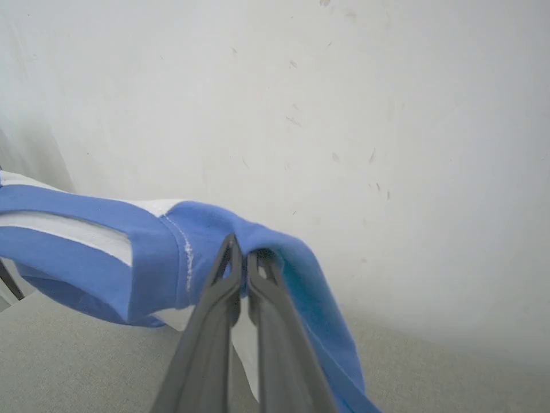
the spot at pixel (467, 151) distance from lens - 0.438 meters
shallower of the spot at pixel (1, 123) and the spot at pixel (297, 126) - the spot at pixel (297, 126)
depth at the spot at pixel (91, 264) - 0.126 meters
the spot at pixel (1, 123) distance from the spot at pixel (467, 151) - 1.670 meters
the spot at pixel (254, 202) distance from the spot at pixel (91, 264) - 0.536 meters
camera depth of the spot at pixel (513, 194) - 0.436 meters
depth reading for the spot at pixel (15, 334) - 0.470 meters
